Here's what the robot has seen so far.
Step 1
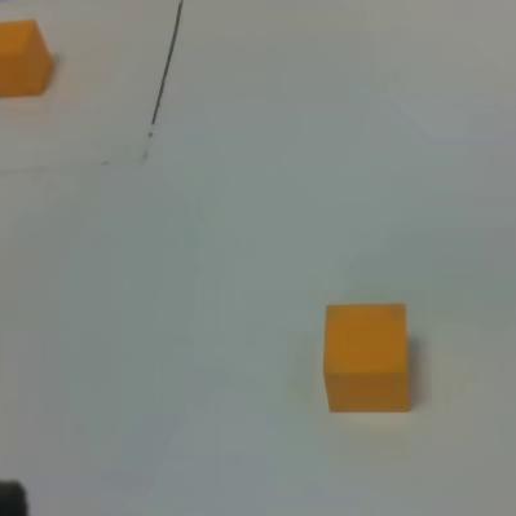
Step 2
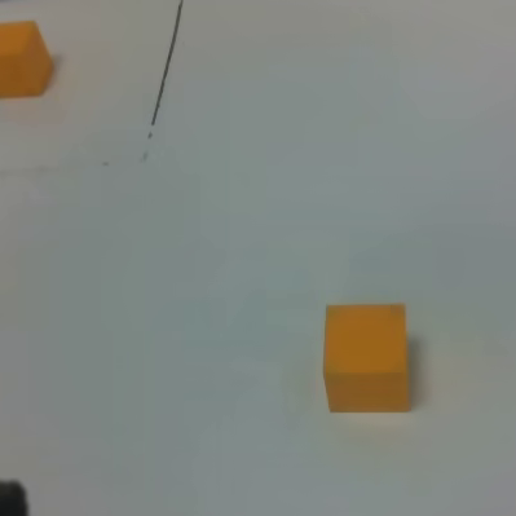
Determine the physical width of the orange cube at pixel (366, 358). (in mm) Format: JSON {"estimate_mm": 40}
